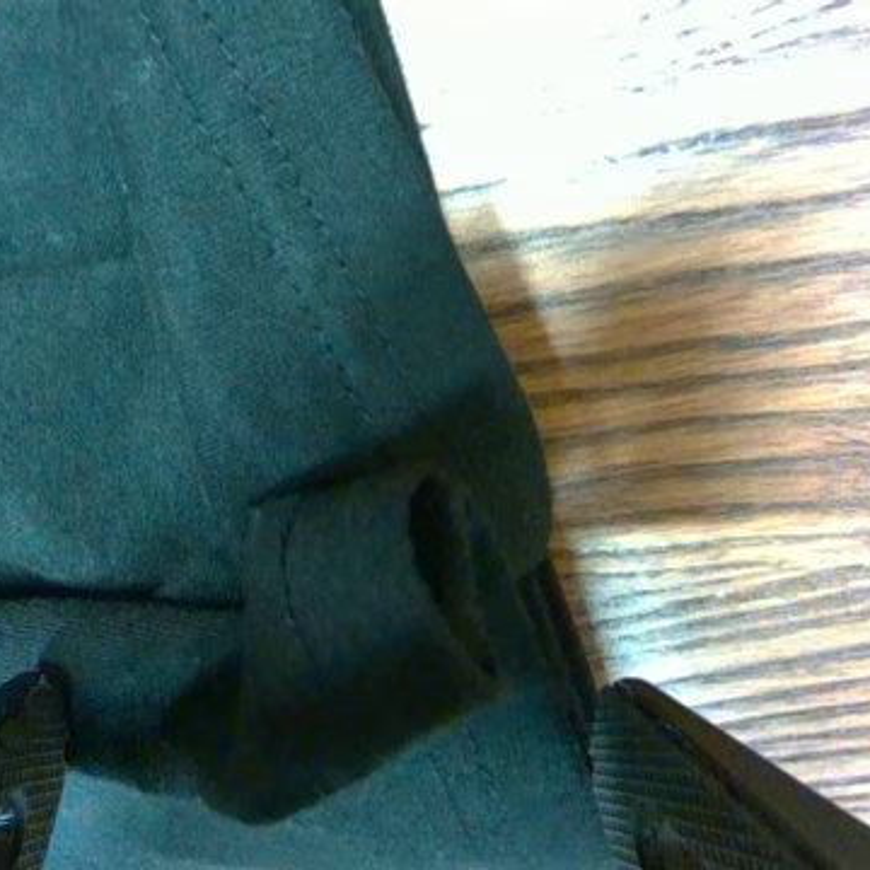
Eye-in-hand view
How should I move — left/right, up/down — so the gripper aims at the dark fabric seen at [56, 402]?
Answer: 42mm left; 25mm up
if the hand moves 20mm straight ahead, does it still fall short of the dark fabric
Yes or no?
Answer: Yes
